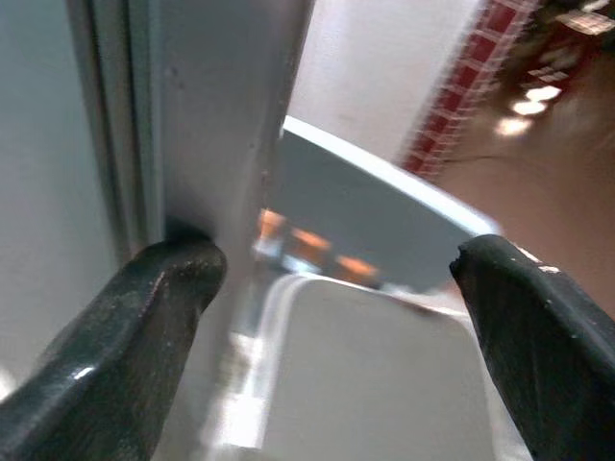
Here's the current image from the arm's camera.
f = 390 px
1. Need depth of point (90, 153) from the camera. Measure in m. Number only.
0.075
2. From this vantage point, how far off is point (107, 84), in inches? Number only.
2.6
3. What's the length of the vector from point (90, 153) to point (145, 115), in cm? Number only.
1.6
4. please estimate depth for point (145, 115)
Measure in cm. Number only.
6.9
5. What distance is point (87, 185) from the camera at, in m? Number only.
0.082
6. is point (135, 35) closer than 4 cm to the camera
no
